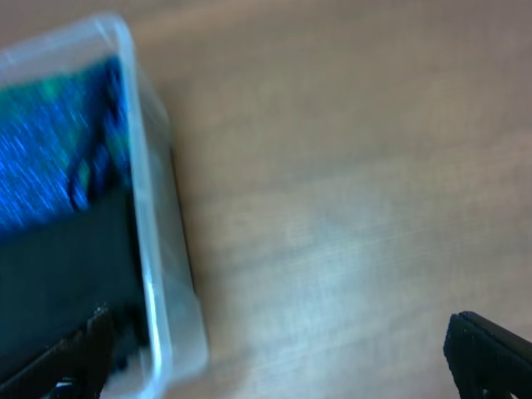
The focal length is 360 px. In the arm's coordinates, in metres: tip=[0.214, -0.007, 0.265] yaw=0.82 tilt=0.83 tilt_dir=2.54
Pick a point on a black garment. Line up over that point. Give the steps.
Black garment: pixel (14, 295)
Going straight down, the gripper lands at: (326, 340)
Error right in the image ≈ -0.236 m
Error up in the image ≈ 0.032 m
Image right, in the arm's axes = (cos(yaw), sin(yaw)) = (cos(0.82), sin(0.82)) = (0.682, 0.731)
Image up, in the arm's axes = (-sin(yaw), cos(yaw)) = (-0.731, 0.682)
Move = error right × image right + error up × image up = -0.236 × (0.682, 0.731) + 0.032 × (-0.731, 0.682) = (-0.184, -0.151) m
Target = tip + move = (0.214, -0.007) + (-0.184, -0.151) = (0.030, -0.158) m
Distance to move = √((-0.184)² + (-0.151)²) = 0.238 m
Already lined up (within 0.02 m)? 0.238 ≥ 0.02, so no
